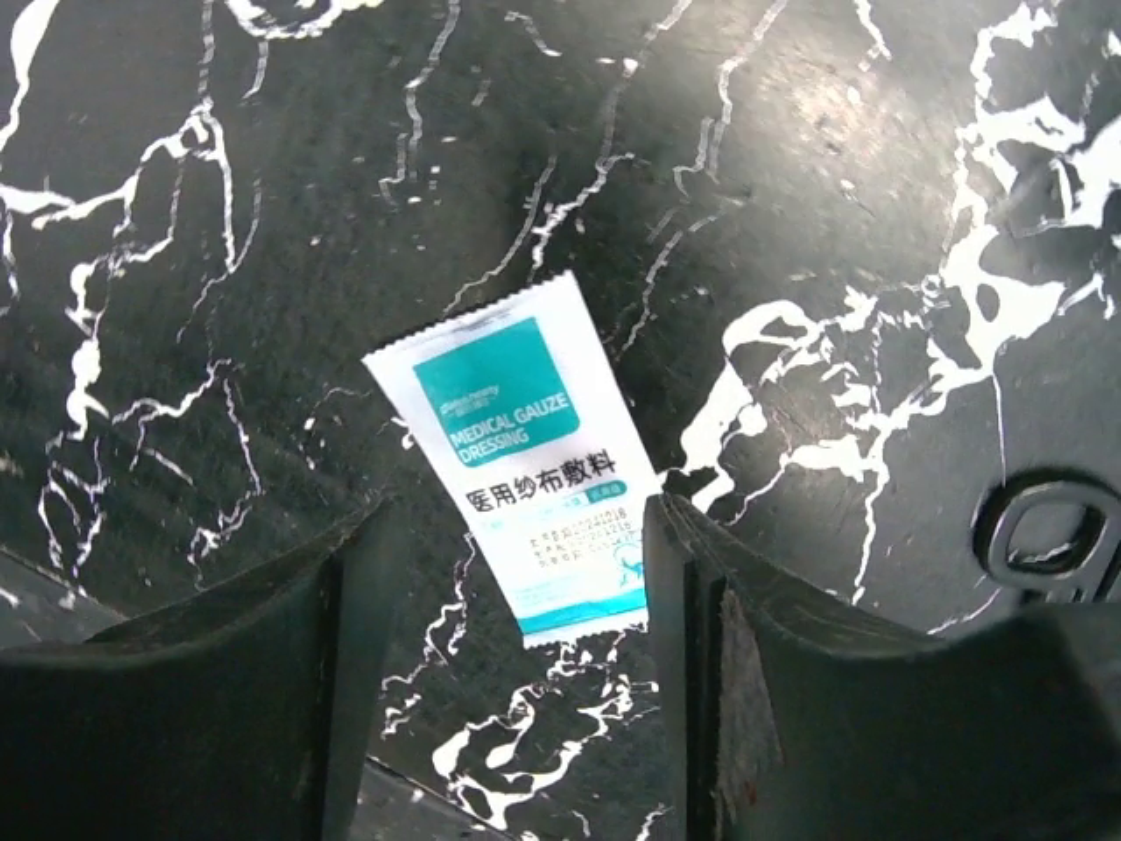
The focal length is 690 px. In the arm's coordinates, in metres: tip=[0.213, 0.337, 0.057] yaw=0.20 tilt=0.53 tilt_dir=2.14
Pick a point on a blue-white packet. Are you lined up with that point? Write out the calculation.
Blue-white packet: at (503, 389)
Where the gripper would land: (558, 435)
Offset right in the picture ≈ -0.015 m
Offset up in the picture ≈ 0.013 m
Picture right, in the arm's axes = (cos(yaw), sin(yaw)) = (cos(0.20), sin(0.20)) = (0.980, 0.199)
Picture up, in the arm's axes = (-sin(yaw), cos(yaw)) = (-0.199, 0.980)
Move = offset right · picture right + offset up · picture up = -0.015 · (0.980, 0.199) + 0.013 · (-0.199, 0.980) = (-0.017, 0.010) m
Target = tip + move = (0.213, 0.337) + (-0.017, 0.010) = (0.196, 0.347) m
Distance to move = √((-0.017)² + 0.010²) = 0.01972 m
Lined up (within 0.02 m)? 0.01972 < 0.02, so yes
